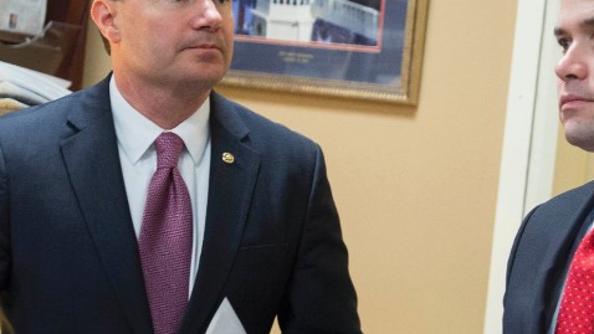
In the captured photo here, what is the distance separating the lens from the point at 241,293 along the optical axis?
1913mm

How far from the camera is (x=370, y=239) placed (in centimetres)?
313

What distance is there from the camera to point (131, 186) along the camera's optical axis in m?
1.94

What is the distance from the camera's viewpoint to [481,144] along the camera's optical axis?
9.92 ft

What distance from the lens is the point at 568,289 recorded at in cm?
163

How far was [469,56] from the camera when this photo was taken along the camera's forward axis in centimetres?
304

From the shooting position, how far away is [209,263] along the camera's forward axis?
1875mm

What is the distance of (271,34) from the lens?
10.4ft

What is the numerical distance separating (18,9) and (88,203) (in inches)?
50.1

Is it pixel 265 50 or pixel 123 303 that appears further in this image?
pixel 265 50

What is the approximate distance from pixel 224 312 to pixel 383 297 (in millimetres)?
1372

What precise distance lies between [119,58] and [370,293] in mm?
1319

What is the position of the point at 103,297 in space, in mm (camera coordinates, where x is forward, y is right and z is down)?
(1846, -283, 191)

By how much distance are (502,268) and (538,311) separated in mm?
1278

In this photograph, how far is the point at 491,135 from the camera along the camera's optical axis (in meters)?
3.02

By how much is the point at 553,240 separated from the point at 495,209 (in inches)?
50.0

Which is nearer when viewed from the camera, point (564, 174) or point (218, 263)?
point (218, 263)

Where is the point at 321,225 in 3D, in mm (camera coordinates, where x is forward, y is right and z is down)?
(2026, 38, 93)

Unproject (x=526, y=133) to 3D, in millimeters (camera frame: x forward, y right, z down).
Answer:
(2891, 515, -75)

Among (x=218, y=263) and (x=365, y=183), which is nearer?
(x=218, y=263)

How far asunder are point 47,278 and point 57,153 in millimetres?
193
